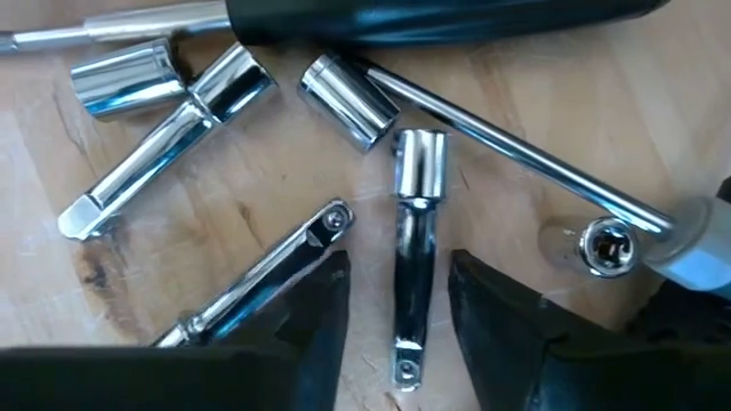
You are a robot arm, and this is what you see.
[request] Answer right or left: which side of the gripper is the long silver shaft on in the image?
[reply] right
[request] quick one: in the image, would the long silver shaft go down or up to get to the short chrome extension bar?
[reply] down
